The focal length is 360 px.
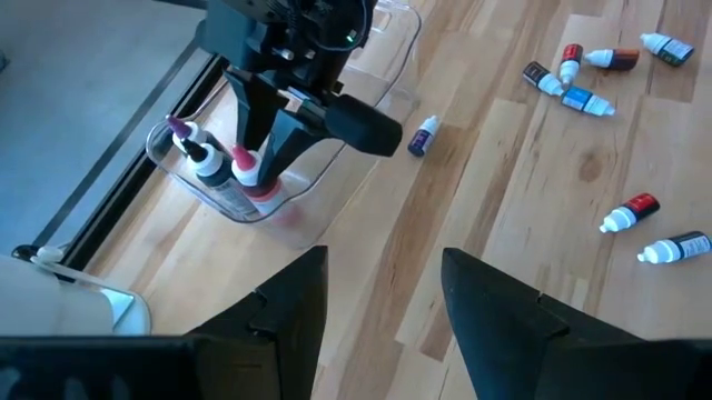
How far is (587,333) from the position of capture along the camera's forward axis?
2.37 inches

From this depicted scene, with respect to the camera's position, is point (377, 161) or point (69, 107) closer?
point (377, 161)

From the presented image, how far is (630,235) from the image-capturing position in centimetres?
31.2

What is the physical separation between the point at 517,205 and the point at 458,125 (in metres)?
0.110

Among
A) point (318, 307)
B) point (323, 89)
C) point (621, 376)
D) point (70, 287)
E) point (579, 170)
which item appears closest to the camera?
point (621, 376)

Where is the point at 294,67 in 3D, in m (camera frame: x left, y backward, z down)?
(0.045, -0.252, -0.095)

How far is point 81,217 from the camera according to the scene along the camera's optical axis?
1.619 m

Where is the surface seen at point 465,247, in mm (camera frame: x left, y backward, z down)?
(-100, -338, 42)

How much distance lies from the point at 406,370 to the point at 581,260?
17.9 cm

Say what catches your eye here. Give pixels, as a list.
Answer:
- clear tray [367, 51]

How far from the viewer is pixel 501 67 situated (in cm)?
41.6

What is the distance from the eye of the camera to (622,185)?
331 millimetres

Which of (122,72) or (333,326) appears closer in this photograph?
(333,326)

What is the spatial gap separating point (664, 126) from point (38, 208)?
2268mm

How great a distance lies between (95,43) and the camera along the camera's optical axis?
218.6 centimetres

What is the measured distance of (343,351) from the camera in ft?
1.054

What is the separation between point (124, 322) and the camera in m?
0.368

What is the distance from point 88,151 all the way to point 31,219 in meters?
0.398
